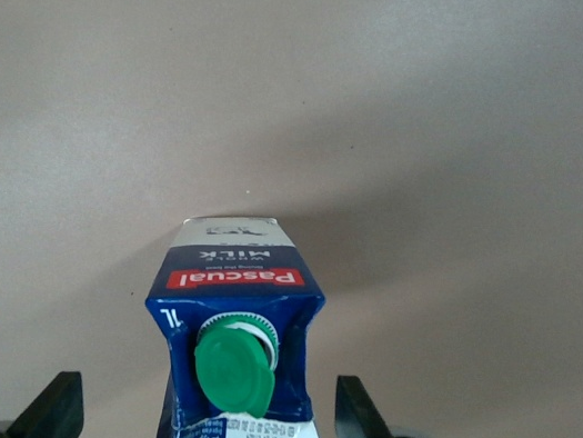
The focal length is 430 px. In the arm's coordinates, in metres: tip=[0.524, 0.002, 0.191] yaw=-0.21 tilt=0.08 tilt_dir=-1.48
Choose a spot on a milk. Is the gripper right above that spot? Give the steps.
Milk: pixel (233, 344)
Where the gripper would land: (209, 398)
Offset right in the image ≈ 0.010 m
Offset up in the image ≈ 0.025 m
Image right, in the arm's axes = (cos(yaw), sin(yaw)) = (cos(-0.21), sin(-0.21)) = (0.978, -0.208)
Image up, in the arm's axes = (-sin(yaw), cos(yaw)) = (0.208, 0.978)
Move = offset right * image right + offset up * image up = 0.010 * (0.978, -0.208) + 0.025 * (0.208, 0.978) = (0.015, 0.022) m
Target = tip + move = (0.524, 0.002) + (0.015, 0.022) = (0.539, 0.024) m
Distance to move = sqrt(0.015^2 + 0.022^2) = 0.027 m
Lined up (within 0.02 m)? 0.027 >= 0.02, so no
